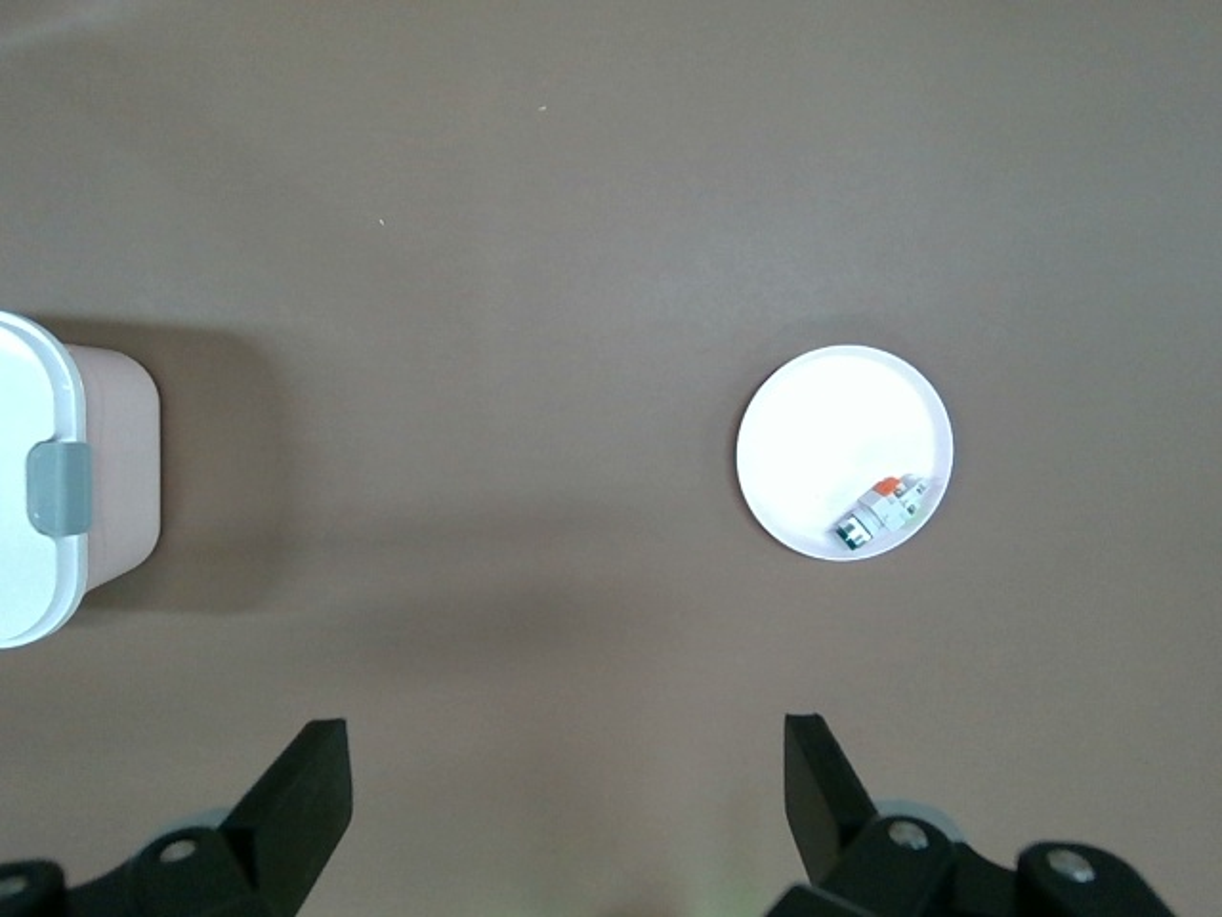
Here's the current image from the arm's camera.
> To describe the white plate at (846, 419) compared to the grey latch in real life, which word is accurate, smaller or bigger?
Bigger
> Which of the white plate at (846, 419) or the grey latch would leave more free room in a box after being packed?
The grey latch
